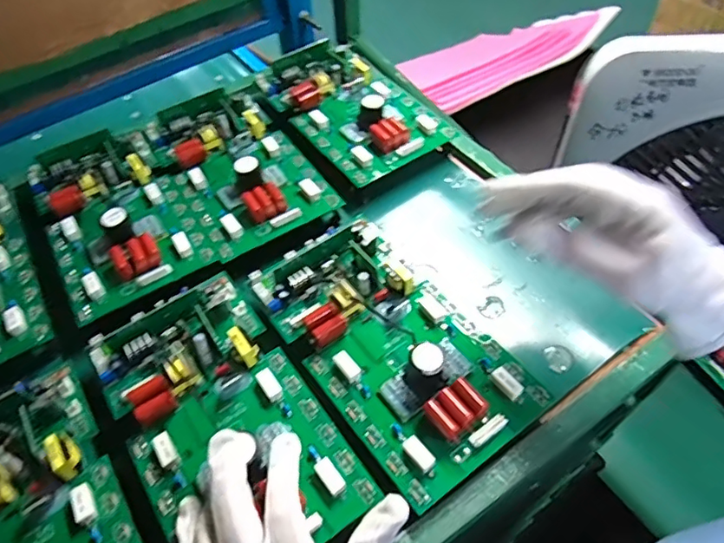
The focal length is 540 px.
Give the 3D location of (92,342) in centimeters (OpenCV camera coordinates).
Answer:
(-21.2, 5.6, 41.5)

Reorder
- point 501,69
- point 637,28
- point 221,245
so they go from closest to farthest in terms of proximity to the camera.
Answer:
point 221,245 → point 501,69 → point 637,28

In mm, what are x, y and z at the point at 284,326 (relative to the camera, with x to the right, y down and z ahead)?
(-61, 44, 424)

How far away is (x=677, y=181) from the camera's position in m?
0.663

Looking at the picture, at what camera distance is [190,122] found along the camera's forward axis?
0.563 meters

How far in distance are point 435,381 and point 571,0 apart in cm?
153.3

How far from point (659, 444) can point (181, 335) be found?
2.177ft

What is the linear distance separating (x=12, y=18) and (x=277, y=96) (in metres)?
0.255

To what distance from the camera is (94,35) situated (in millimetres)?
513

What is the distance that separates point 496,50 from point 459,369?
103.5 cm

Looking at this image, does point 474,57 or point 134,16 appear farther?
point 474,57

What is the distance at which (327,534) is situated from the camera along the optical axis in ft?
1.089

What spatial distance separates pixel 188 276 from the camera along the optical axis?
464mm

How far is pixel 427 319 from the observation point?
0.421 metres

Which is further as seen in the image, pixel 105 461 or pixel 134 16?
pixel 134 16

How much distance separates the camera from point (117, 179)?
53.3 centimetres

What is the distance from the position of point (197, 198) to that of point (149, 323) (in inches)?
6.04

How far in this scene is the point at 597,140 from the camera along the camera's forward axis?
619 mm

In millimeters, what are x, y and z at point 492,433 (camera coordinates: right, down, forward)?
(87, 109, 365)

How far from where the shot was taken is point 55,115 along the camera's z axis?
27.47 inches

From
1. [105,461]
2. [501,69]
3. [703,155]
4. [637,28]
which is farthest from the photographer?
[637,28]

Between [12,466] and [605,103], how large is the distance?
631 mm

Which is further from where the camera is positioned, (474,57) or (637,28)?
(637,28)
